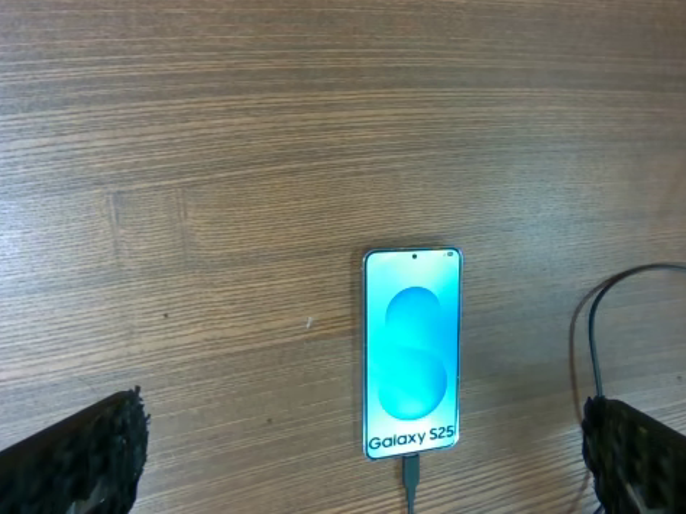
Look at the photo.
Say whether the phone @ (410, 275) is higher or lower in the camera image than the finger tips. higher
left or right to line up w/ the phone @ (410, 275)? right
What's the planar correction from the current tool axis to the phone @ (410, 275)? right: 24 millimeters; down: 77 millimeters
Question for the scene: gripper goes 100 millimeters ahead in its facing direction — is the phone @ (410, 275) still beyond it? yep
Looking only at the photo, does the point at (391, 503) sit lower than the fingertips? yep
